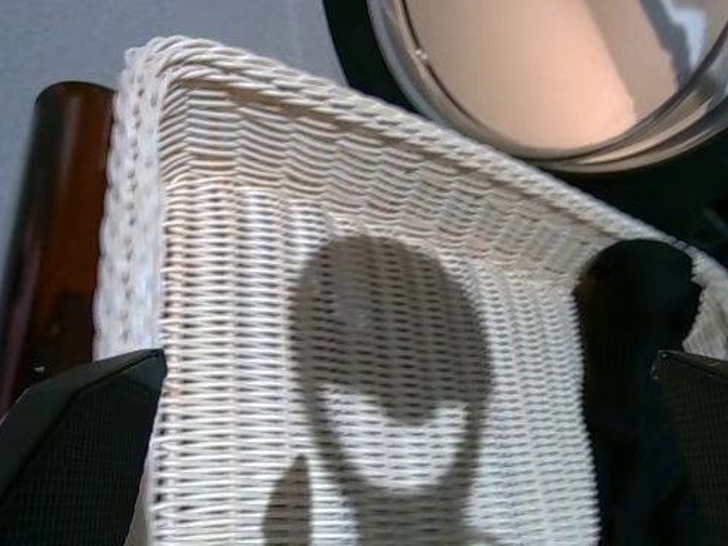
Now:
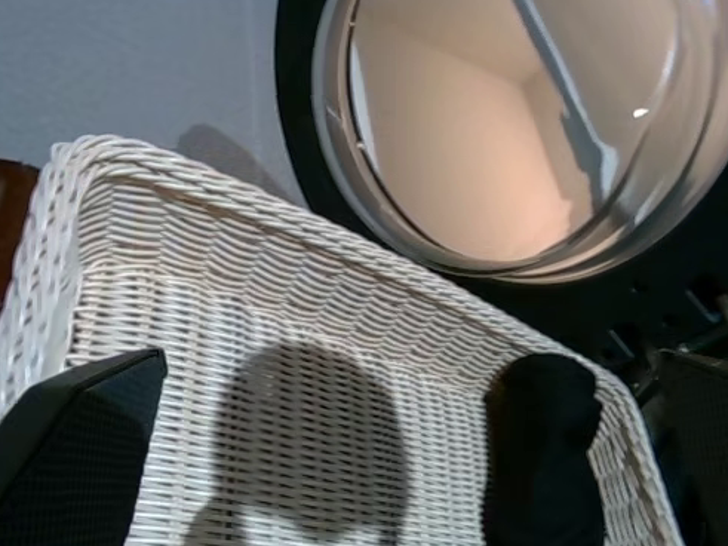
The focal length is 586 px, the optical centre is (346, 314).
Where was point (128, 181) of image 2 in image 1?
[201, 85]
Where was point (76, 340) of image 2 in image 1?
[170, 253]
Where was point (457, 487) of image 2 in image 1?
[553, 381]
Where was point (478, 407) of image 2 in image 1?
[567, 301]
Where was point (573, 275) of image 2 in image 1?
[661, 153]
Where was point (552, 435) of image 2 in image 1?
[651, 321]
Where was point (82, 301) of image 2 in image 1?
[170, 216]
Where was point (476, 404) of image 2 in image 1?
[565, 299]
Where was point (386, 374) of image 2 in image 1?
[471, 273]
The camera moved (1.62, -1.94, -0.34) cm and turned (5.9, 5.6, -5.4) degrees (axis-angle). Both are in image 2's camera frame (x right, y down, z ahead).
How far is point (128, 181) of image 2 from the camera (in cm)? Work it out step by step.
In image 1: (201, 85)
Lens distortion: small
Without the rotation = (201, 85) rotated by (-5.9, -5.6, 5.4) degrees = (164, 132)
Shift in y = 132 - 181 = -49 px
Pixels from centre = 132 - 314 = -182 px
Depth = (focal length × move down - pixels from centre × move ahead) / shift = (586 × (-1.94) - (-182) × (-0.34)) / (-49) = (-1136.84 - 61.88) / (-49) = -1198.72 / (-49) = 24.5 cm
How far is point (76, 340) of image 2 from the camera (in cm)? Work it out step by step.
In image 1: (170, 253)
Lens distortion: small
Without the rotation = (170, 253) rotated by (-5.9, -5.6, 5.4) degrees = (111, 293)
Shift in y = 293 - 340 = -47 px
Pixels from centre = 293 - 314 = -21 px
Depth = (focal length × move down - pixels from centre × move ahead) / shift = (586 × (-1.94) - (-21) × (-0.34)) / (-47) = (-1136.84 - 7.14) / (-47) = -1143.98 / (-47) = 24.3 cm
